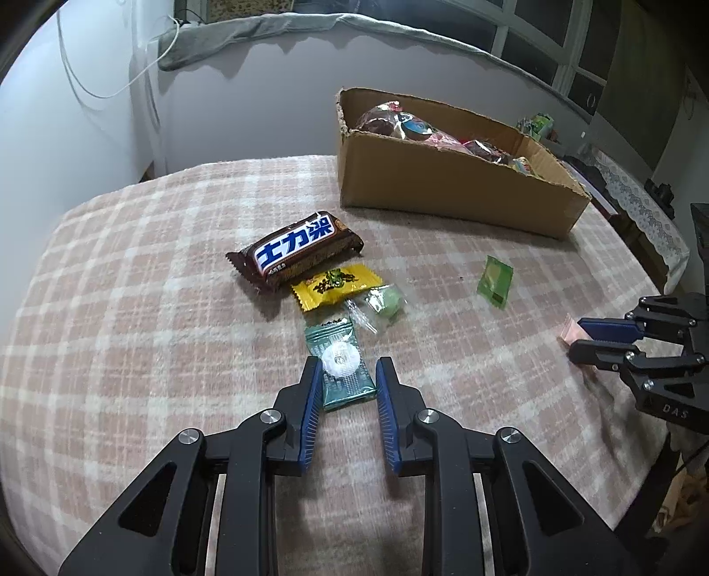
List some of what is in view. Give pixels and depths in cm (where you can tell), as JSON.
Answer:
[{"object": "clear-wrapped green candy", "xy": [383, 304]}, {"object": "teal candy packet", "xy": [341, 370], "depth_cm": 12.1}, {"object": "brown chocolate bar", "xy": [295, 253], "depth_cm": 14.6}, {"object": "pink plaid cloth", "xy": [133, 310], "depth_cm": 13.2}, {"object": "yellow candy", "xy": [337, 286], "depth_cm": 14.5}]

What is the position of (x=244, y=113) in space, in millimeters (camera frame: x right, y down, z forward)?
(-245, -425, 503)

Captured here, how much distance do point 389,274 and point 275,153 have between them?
60.3 centimetres

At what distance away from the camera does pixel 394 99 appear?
0.854ft

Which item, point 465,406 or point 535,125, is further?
point 535,125

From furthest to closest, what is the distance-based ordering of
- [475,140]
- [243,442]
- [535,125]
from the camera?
[535,125] > [475,140] > [243,442]

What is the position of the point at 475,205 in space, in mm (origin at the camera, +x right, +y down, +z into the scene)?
(103, -74, 200)

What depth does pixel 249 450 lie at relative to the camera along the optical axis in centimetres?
6.2

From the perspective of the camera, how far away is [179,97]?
40.6 cm

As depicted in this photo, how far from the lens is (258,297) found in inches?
5.87

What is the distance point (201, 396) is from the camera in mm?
112

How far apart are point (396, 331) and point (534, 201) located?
17.4cm

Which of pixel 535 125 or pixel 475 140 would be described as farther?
pixel 535 125

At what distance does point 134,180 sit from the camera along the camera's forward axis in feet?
1.374

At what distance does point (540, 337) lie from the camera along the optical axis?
153 millimetres

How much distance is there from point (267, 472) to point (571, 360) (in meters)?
0.197

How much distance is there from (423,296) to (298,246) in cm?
8.0

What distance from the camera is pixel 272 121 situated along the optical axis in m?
0.541
